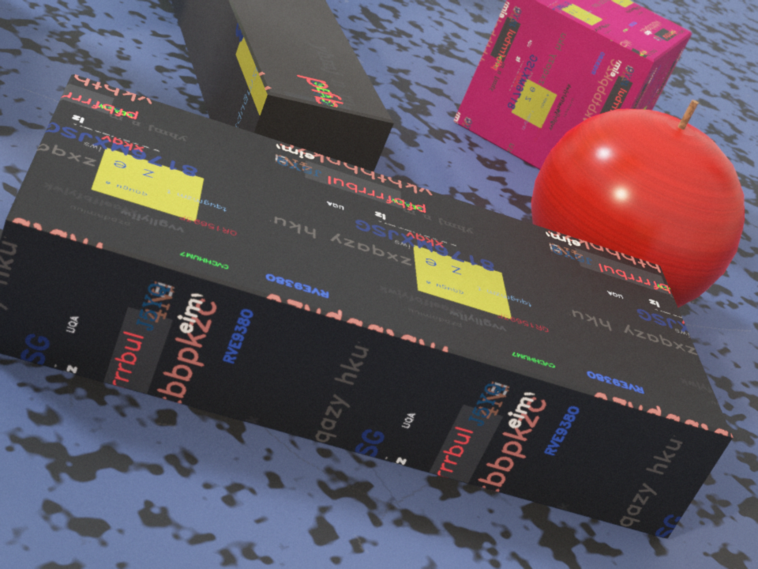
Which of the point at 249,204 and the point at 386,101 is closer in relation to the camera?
the point at 249,204

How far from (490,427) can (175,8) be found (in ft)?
0.93

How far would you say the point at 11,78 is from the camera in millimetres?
442

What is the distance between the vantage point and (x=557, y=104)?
536 mm

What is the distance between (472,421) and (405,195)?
83mm

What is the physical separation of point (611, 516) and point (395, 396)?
0.07 m

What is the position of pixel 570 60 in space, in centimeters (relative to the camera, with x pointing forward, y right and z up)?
(52.7, 7.8, 9.1)

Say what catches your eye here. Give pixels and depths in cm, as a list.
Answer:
- box (566, 70): 52.9 cm

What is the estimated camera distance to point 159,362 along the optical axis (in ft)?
1.05

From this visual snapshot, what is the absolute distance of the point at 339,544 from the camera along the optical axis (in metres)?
0.31

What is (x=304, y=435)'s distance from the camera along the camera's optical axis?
334 mm

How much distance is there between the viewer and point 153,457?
12.13 inches

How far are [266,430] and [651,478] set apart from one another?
0.10 m

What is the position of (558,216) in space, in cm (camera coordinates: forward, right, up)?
(43.5, 6.0, 2.3)

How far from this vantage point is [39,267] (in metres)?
0.31

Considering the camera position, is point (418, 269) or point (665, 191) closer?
point (418, 269)

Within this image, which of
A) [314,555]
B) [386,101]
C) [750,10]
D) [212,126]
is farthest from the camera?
[750,10]

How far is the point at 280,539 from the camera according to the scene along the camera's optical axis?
0.30 meters
